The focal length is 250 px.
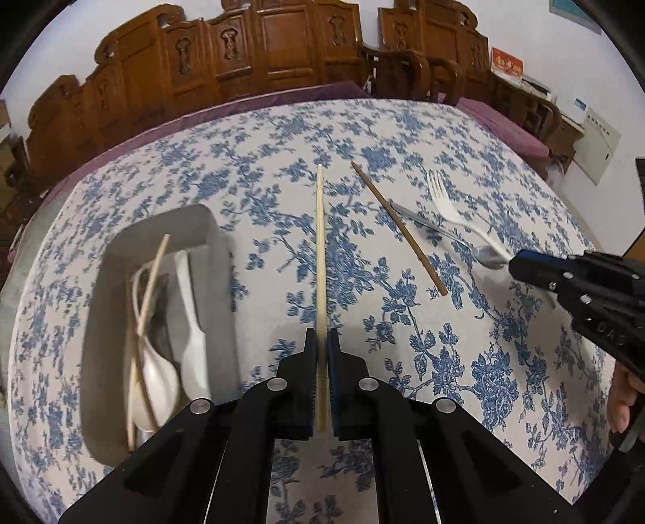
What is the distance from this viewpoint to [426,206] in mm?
258

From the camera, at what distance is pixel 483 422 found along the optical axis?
134 millimetres

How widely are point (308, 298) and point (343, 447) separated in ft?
0.384

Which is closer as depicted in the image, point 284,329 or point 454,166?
point 284,329

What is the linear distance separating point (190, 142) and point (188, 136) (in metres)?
0.052

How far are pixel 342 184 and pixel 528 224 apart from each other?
0.262 metres

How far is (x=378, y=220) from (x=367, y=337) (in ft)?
0.406

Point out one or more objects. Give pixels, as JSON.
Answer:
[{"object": "pale bamboo chopstick", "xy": [319, 242]}]

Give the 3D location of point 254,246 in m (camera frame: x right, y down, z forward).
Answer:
(-0.065, -0.026, 0.230)

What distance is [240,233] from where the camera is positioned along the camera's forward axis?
9.49 inches

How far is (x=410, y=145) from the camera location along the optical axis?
0.339m

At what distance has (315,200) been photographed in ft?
0.864

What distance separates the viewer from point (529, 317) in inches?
7.00

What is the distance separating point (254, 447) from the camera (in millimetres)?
52

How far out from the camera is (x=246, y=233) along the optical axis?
0.790 ft

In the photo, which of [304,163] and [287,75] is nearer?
[304,163]

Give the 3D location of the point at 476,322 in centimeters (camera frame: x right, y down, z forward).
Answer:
(13.3, 4.1, 18.0)

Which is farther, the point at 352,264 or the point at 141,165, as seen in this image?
the point at 141,165
